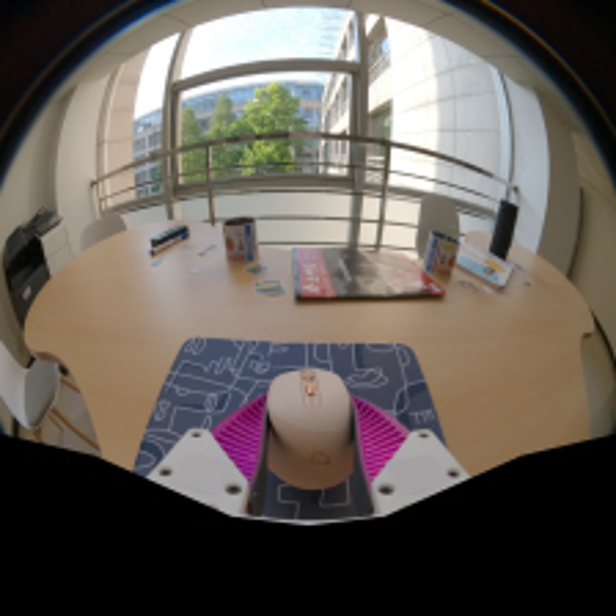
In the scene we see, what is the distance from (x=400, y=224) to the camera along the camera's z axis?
1.725 metres

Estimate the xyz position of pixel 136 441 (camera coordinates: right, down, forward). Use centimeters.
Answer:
(-17.9, 13.9, 16.8)

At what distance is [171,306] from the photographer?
0.360 m

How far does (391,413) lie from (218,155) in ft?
6.335

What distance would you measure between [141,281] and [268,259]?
0.956 ft

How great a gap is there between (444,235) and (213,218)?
1.698m

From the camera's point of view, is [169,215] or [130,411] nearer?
[130,411]

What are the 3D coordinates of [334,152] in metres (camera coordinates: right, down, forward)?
(0.188, -1.131, 1.493)

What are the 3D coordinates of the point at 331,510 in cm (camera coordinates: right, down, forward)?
(1.8, 16.3, 13.9)

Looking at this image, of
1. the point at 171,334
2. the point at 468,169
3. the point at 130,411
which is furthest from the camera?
the point at 468,169

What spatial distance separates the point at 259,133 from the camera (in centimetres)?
135.8

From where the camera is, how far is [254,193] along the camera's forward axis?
1667mm

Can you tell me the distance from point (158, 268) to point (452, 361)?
0.605 meters

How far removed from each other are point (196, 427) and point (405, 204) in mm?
1971

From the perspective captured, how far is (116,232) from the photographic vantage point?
40.82 inches

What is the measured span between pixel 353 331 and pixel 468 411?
0.189 meters

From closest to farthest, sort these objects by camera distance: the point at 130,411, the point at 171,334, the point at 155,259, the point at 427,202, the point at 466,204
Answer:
the point at 130,411 < the point at 171,334 < the point at 155,259 < the point at 427,202 < the point at 466,204

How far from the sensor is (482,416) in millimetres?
200

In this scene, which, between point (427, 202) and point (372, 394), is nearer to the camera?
point (372, 394)

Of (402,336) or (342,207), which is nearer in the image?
(402,336)

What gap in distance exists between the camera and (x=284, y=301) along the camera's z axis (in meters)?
0.378

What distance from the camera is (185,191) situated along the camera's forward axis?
1652mm

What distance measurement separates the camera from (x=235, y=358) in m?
0.275
